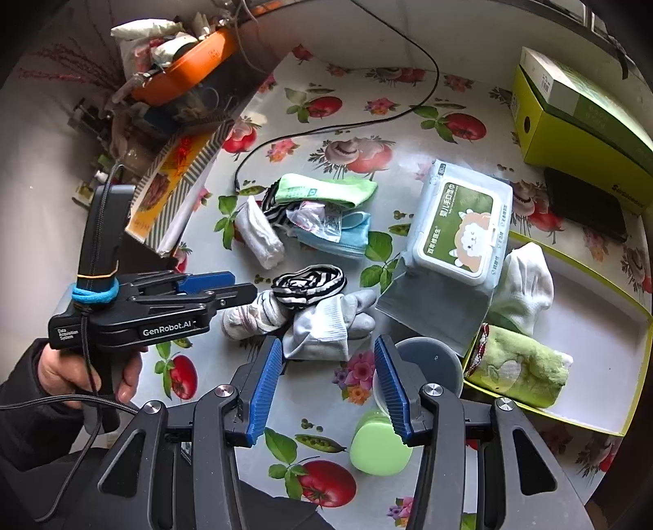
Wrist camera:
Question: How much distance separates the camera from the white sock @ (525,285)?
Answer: 169 millimeters.

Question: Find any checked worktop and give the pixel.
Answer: The camera can't see the checked worktop from here.

